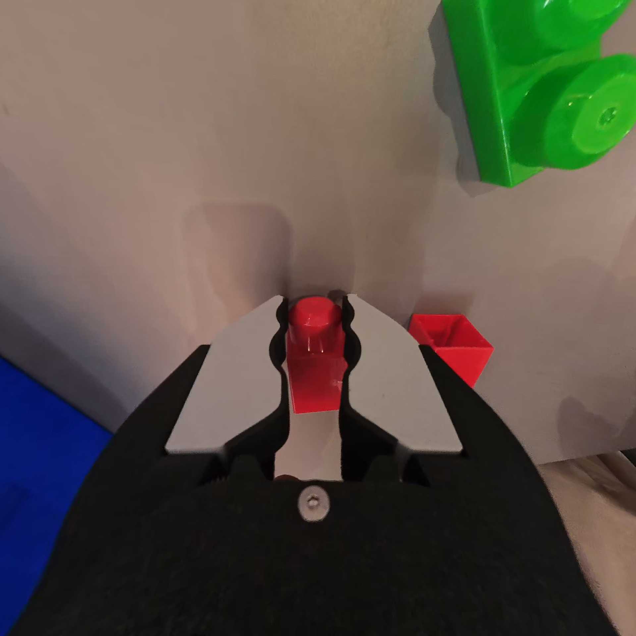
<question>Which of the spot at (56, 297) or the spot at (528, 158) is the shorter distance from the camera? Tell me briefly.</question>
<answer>The spot at (528, 158) is closest.</answer>
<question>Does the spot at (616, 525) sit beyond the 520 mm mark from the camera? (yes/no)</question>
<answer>No.</answer>
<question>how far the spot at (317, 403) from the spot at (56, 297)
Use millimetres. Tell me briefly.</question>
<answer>~144 mm</answer>
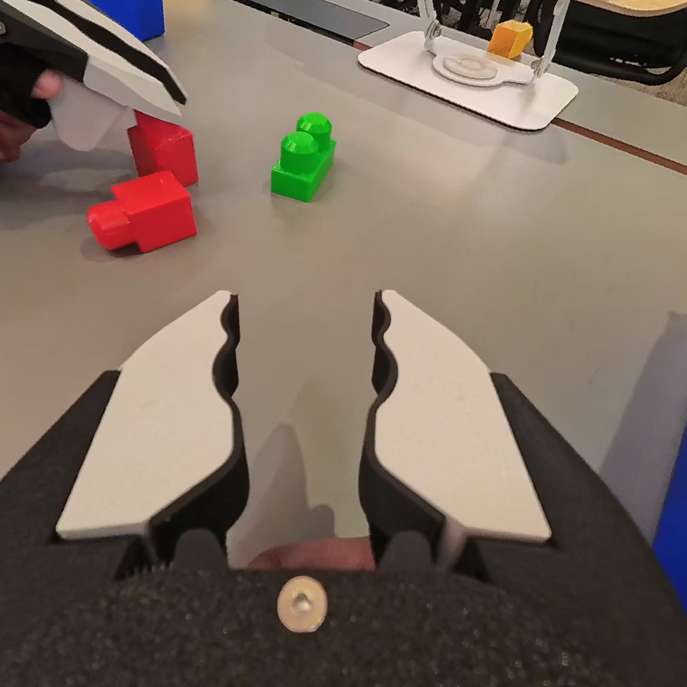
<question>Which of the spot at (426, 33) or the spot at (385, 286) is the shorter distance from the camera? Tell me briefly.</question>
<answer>The spot at (385, 286) is closest.</answer>
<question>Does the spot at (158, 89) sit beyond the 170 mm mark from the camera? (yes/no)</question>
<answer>Yes.</answer>
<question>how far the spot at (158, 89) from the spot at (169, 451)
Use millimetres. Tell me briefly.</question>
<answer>~239 mm</answer>
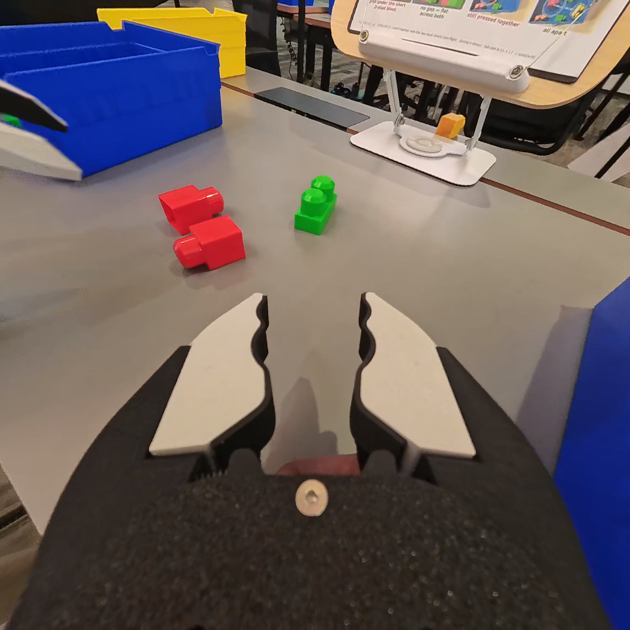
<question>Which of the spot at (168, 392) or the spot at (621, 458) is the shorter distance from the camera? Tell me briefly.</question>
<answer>The spot at (168, 392) is closest.</answer>
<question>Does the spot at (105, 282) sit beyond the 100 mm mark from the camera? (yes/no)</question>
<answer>Yes.</answer>
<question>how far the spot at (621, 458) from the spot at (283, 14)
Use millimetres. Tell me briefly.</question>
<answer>~3159 mm</answer>
